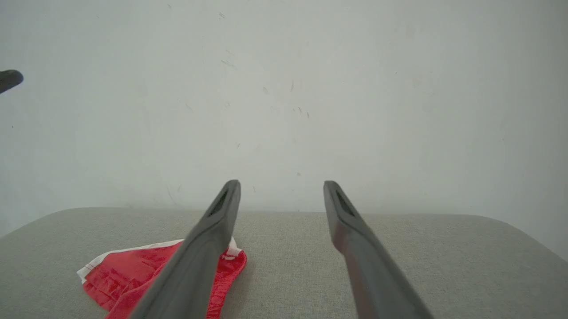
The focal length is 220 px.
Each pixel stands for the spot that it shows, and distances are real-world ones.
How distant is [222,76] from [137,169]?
1.272 feet

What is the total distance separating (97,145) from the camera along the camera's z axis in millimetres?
628

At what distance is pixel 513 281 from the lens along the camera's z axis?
0.266 meters

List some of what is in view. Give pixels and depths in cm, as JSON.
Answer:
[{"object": "garment", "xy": [116, 274], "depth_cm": 28.6}]

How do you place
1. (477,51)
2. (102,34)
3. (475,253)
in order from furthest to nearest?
(102,34) > (477,51) > (475,253)

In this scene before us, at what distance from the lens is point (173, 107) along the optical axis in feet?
1.795

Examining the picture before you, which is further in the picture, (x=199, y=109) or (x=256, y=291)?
(x=199, y=109)

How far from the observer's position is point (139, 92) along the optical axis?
21.52 inches

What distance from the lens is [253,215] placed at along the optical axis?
0.464 meters

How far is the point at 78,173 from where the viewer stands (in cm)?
68.1

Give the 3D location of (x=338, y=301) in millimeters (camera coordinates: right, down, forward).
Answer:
(66, 168, 256)

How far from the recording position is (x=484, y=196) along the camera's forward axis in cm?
52.2

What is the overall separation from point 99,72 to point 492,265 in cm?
88.6

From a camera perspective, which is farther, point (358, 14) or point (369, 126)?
point (369, 126)

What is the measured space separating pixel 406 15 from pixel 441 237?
0.417 m

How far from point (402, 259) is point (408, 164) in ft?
0.912

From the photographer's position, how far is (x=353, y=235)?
72mm

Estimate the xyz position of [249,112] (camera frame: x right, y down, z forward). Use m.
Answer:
(-0.080, -0.112, 0.525)
